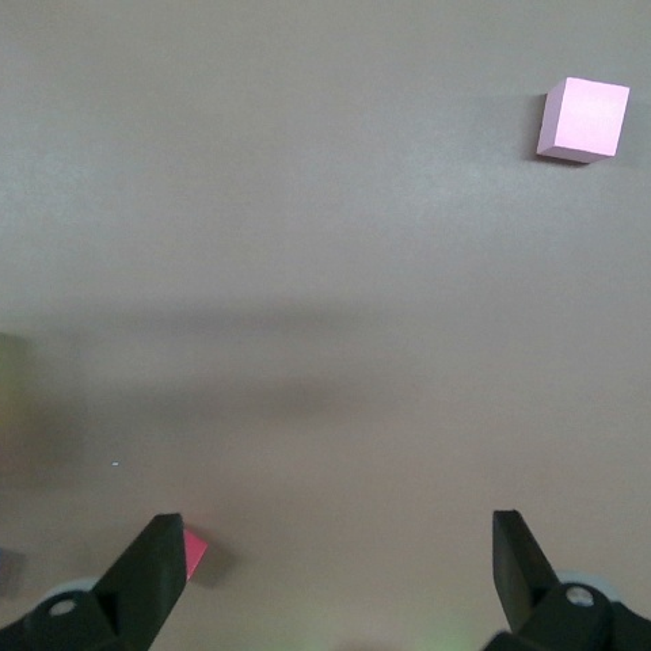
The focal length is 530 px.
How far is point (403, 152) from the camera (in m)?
0.546
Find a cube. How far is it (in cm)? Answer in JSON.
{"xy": [195, 548], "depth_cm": 60.9}
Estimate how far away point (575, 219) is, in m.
0.554
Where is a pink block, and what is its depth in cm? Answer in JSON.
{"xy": [583, 114], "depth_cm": 48.2}
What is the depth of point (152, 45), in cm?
53.3
